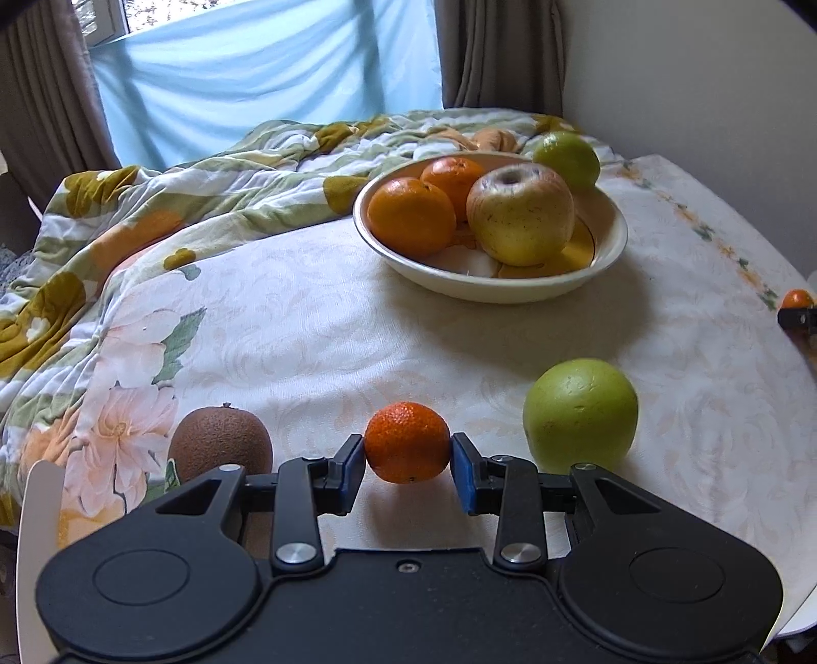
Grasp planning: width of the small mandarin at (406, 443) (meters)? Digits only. 0.031
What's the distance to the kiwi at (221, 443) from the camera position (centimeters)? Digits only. 14.1
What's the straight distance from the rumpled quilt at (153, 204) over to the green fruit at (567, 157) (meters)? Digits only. 0.793
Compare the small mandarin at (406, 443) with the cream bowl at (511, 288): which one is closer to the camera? small mandarin
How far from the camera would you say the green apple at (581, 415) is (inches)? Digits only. 5.1
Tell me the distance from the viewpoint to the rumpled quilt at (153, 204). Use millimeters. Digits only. 632
